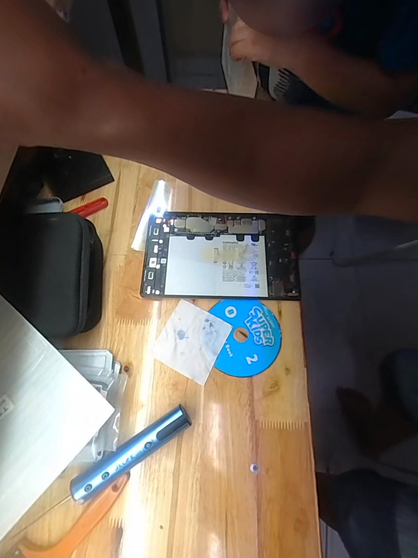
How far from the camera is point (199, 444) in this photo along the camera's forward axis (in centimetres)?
37.5

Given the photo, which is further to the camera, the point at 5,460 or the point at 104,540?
the point at 104,540

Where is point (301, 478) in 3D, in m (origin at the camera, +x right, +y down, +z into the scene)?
(0.114, 0.247, 0.357)

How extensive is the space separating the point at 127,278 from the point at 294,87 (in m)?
0.45

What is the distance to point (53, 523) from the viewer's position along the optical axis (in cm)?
34.5

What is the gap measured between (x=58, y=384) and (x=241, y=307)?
261mm

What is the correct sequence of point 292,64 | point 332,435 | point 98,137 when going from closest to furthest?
point 98,137
point 292,64
point 332,435

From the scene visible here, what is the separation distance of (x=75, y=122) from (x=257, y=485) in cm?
41.4

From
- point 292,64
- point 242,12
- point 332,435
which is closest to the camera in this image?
point 292,64

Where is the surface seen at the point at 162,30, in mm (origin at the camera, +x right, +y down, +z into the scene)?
(-198, -1061, 1236)

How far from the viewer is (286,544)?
334mm

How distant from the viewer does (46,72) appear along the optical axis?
122mm

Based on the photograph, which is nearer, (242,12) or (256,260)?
(256,260)

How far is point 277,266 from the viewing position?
46.4cm

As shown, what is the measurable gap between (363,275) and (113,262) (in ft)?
3.33

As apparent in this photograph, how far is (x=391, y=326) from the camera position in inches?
43.01

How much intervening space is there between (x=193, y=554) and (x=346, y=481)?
0.42 metres

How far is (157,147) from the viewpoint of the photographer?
0.16m

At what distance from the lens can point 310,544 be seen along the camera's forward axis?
0.33 m

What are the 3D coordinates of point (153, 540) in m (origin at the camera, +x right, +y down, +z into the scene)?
(-0.065, 0.308, 0.340)

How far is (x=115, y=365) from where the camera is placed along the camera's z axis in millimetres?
413

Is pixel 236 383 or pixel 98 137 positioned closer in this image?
pixel 98 137

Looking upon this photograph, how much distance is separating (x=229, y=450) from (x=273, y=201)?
0.31m
